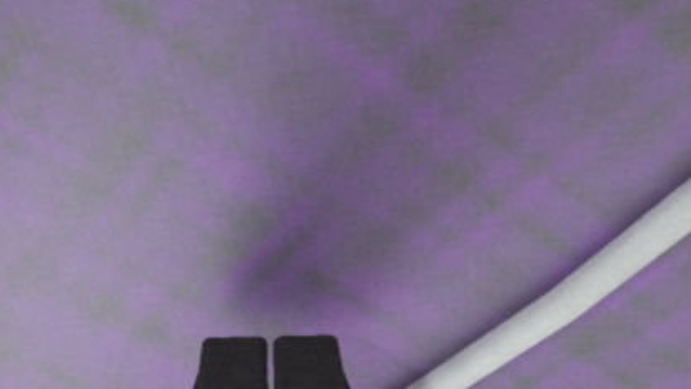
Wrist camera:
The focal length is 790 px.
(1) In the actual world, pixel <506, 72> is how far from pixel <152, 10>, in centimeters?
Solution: approx. 3.4 cm
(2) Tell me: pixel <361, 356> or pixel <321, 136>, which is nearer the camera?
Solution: pixel <321, 136>
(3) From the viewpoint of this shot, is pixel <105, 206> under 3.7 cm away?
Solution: no
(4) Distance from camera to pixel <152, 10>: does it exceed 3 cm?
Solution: yes
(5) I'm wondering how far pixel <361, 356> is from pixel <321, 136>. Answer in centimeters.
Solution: approx. 3.6 cm
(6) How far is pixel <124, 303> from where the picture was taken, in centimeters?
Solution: approx. 9.9 cm
